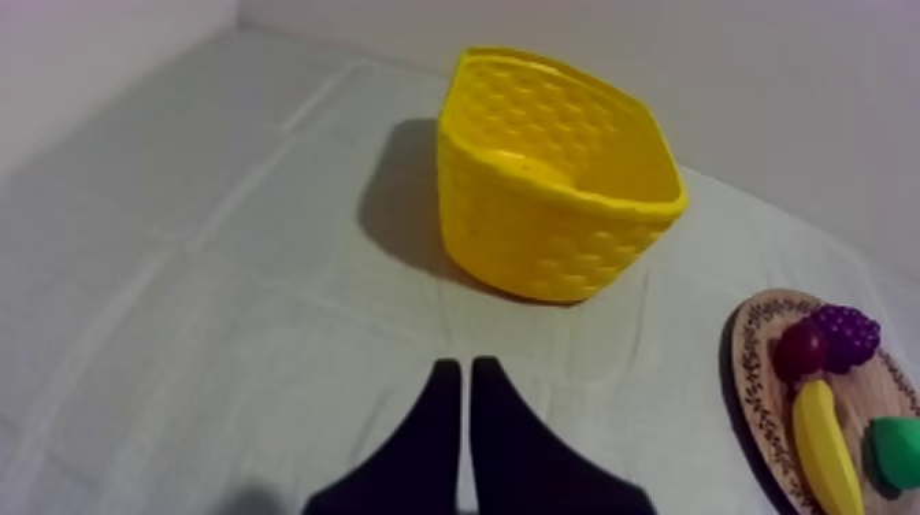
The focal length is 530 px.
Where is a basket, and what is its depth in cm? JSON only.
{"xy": [563, 195], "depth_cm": 31.7}
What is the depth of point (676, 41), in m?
0.567
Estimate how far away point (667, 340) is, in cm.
41.8
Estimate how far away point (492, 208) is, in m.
0.343
